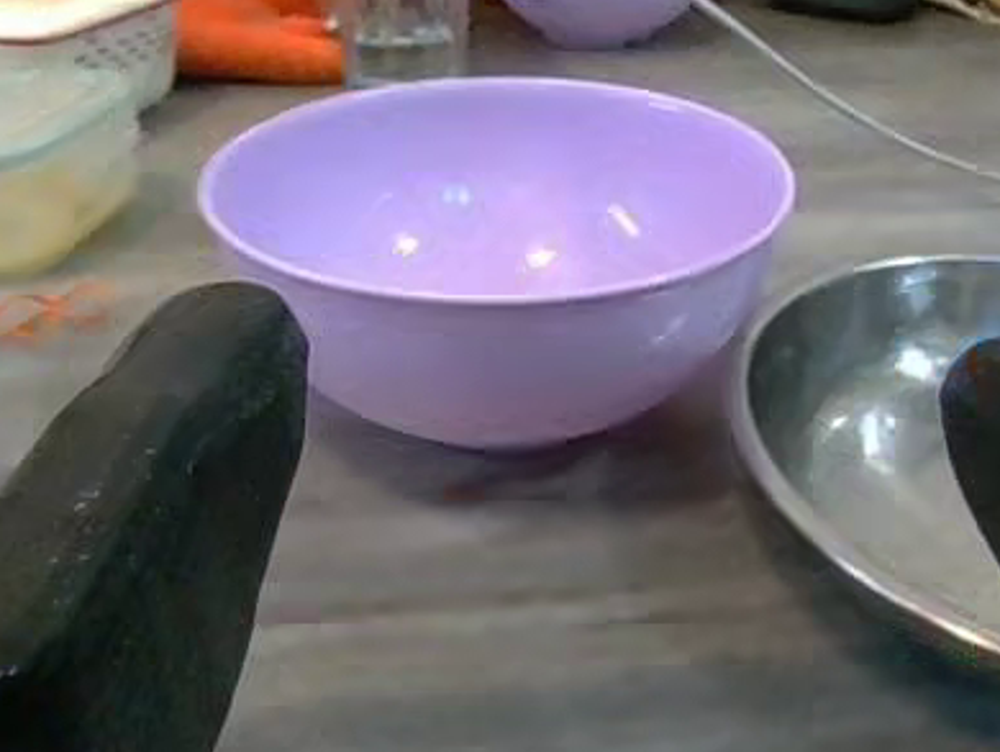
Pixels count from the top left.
- Can I get the width of the lilac bowl located at [511, 257]? Use a full sentence.
- To grasp the lilac bowl located at [511, 257], the gripper must open about 113 mm.
- Let me know the depth of the lilac bowl located at [511, 257]. Use a full sentence.
- From the look of it, the lilac bowl located at [511, 257] is 303 mm from the camera.
